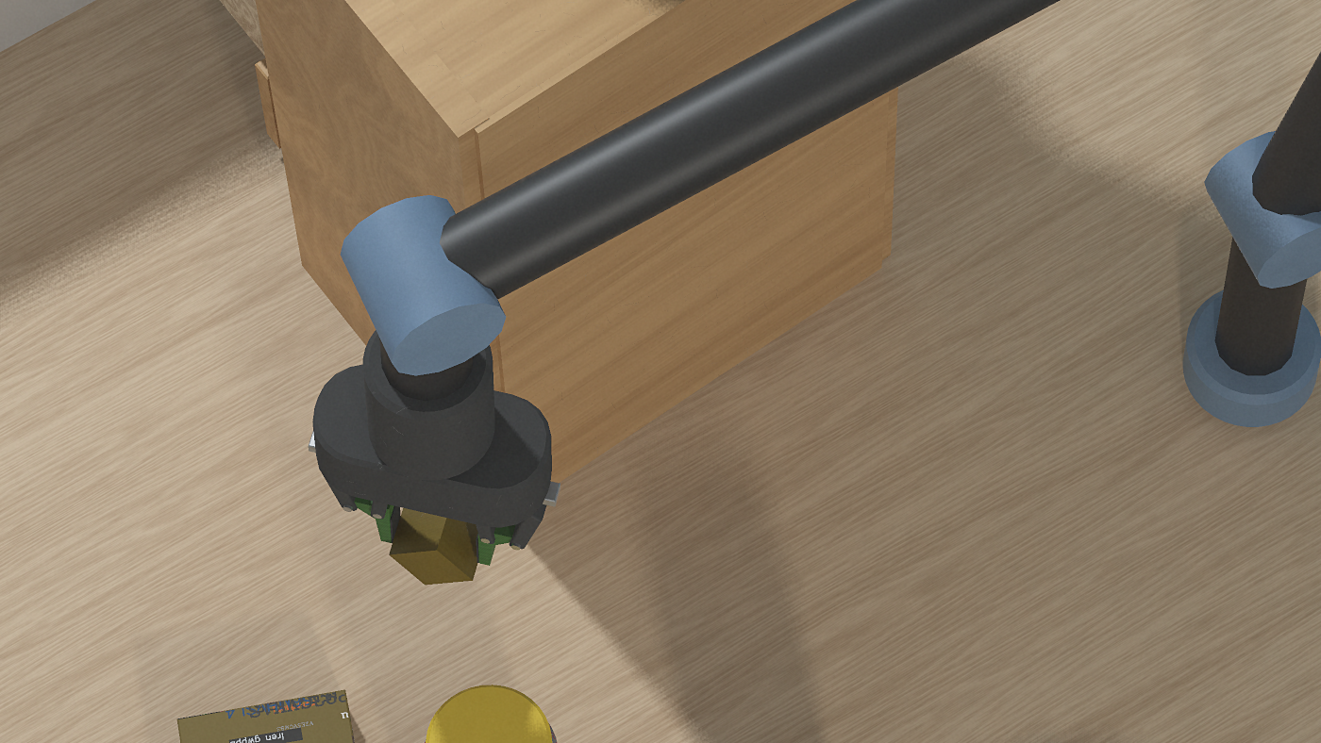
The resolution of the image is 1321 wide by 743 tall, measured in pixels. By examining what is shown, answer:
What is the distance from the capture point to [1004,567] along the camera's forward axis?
107.47 inches

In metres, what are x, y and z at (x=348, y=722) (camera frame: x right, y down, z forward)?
(-0.161, 0.182, 2.666)

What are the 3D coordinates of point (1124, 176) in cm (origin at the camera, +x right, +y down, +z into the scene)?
(25.5, -10.7, 283.3)

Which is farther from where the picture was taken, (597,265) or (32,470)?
(32,470)

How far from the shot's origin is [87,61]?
2.879 m

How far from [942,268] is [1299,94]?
329 mm

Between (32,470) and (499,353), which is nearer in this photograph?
(499,353)

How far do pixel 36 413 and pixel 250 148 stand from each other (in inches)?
7.72

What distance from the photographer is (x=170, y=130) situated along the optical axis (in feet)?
9.377

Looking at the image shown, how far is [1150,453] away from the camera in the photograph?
9.049 feet

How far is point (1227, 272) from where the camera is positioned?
2676 millimetres

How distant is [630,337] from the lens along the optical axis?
105.07 inches

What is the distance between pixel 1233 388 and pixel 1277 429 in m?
0.044

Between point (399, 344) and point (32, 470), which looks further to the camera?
point (32, 470)

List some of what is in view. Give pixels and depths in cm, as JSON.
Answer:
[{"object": "block", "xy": [435, 548], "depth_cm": 249.9}]

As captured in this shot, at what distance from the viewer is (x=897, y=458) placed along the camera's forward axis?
108.64 inches

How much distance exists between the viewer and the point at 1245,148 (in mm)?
2601
